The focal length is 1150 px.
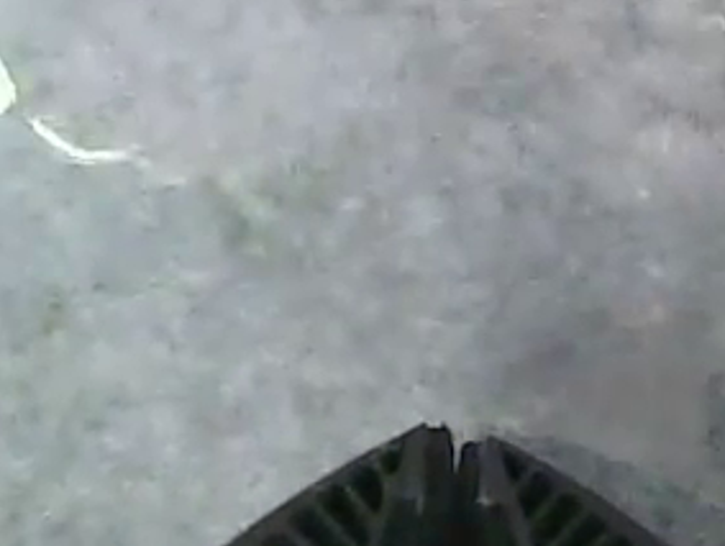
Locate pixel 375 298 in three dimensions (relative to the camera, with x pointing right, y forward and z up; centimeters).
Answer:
(0.2, 14.4, -0.3)

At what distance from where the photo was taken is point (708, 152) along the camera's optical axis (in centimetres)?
13.5

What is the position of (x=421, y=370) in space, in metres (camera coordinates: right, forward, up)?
(0.007, 0.141, -0.012)

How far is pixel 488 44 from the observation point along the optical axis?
0.144 meters

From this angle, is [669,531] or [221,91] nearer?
[669,531]

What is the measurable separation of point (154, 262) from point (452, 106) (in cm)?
4.2

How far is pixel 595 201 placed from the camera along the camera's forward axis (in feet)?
0.454

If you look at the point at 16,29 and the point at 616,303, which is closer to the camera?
the point at 616,303

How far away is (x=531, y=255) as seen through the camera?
14.0 cm

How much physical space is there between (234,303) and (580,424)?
4.6cm

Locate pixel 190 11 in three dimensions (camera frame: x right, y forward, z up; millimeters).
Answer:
(-22, 155, 34)

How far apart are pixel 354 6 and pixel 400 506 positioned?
66mm

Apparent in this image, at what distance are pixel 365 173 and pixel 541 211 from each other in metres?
0.023

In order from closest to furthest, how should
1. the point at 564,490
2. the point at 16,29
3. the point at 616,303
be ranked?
the point at 564,490 < the point at 616,303 < the point at 16,29

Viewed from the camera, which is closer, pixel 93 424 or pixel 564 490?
pixel 564 490

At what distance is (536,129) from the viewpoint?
14.1cm

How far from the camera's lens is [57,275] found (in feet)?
0.507

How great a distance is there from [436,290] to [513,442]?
2.1cm

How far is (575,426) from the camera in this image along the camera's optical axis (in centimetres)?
13.6

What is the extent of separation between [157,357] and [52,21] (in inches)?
1.83

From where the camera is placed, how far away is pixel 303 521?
11.6 centimetres

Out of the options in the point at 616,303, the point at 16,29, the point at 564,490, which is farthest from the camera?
the point at 16,29

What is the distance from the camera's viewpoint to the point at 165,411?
14.9 centimetres
